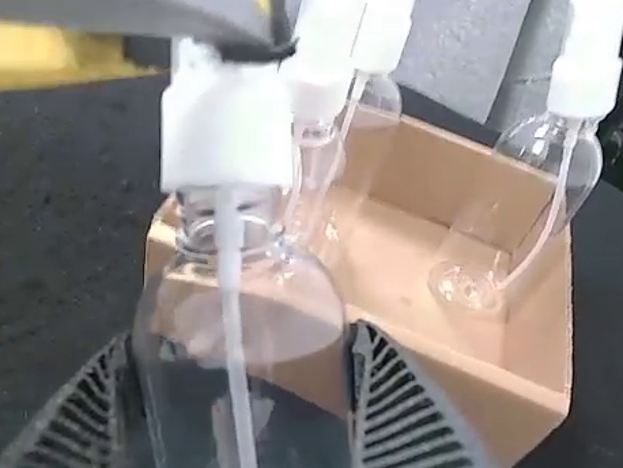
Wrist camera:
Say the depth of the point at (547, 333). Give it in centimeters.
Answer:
24.6 cm
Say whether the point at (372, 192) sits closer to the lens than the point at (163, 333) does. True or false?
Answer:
false
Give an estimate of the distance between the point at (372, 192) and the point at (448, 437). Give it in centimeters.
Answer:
25.8 cm
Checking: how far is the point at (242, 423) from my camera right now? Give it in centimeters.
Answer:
10.5 cm
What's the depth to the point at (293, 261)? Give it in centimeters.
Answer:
10.9 cm
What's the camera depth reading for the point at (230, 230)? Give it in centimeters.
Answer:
9.9 cm
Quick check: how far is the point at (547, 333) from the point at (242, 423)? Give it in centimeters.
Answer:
17.4 cm
